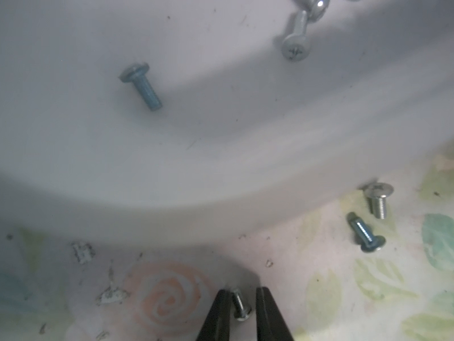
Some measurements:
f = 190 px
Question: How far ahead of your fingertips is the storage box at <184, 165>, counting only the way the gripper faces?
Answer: 0.7 inches

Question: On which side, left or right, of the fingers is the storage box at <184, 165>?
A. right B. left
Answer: B

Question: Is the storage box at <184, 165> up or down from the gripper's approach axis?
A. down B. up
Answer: B

